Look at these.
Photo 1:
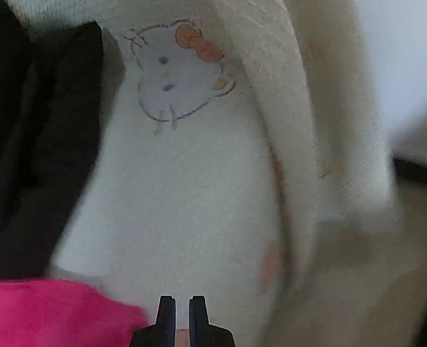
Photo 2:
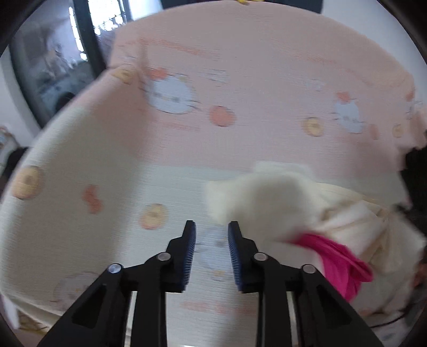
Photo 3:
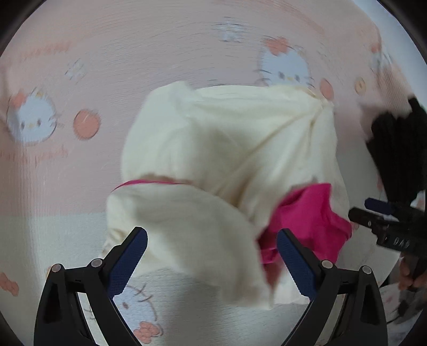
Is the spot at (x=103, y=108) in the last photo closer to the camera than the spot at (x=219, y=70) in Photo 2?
Yes.
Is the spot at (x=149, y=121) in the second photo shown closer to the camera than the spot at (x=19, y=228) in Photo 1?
No.
